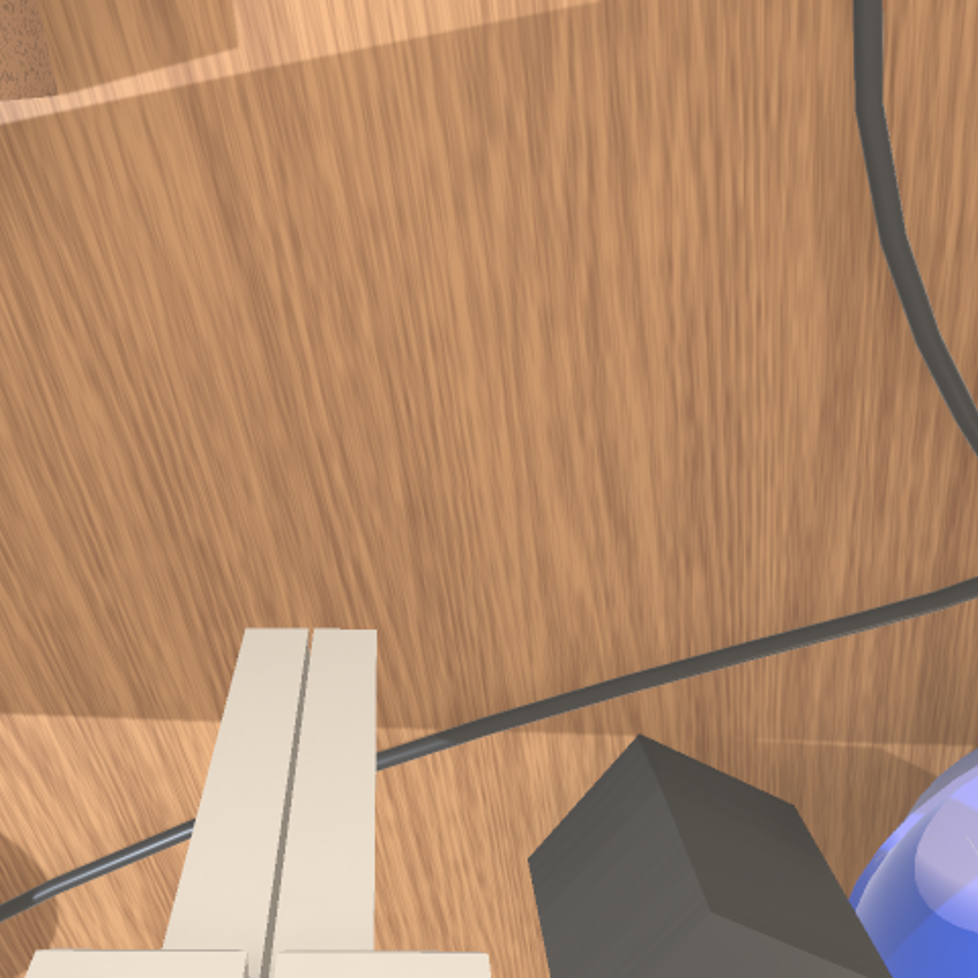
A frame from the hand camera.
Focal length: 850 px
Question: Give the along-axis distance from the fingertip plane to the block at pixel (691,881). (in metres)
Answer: approx. 0.014 metres

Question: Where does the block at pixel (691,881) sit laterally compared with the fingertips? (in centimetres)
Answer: 7.8 centimetres to the right

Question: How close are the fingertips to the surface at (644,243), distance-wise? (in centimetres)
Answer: approx. 10.3 centimetres

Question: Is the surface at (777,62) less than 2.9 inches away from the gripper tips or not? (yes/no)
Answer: no

